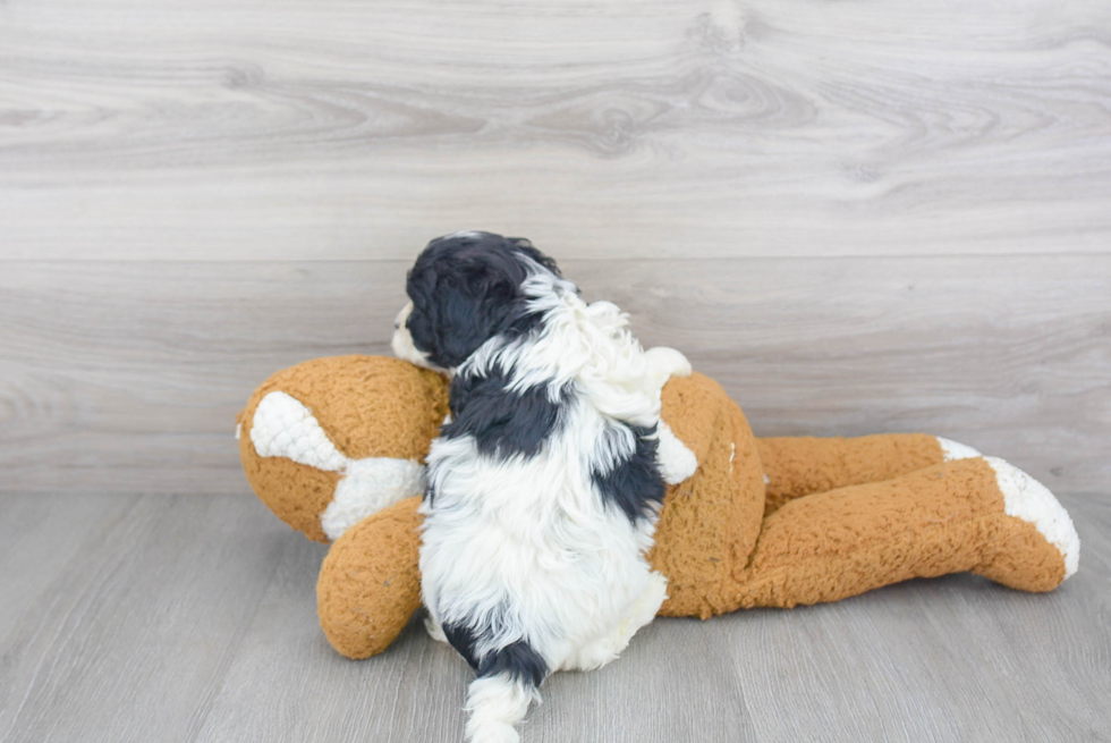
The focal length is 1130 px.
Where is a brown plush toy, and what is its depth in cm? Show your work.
Location: (703, 526)
Opposite edges: (249, 475), (1077, 538)
Apparent span = √((1077 − 249)² + (538 − 475)²) = 830 px
Real span ≈ 66.0 cm
Distance from the camera = focal length × real span / apparent span = 1130 × 66.0 / 830 = 89.9 cm
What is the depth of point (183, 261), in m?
1.054
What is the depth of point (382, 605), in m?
0.834
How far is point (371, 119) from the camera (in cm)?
101.3
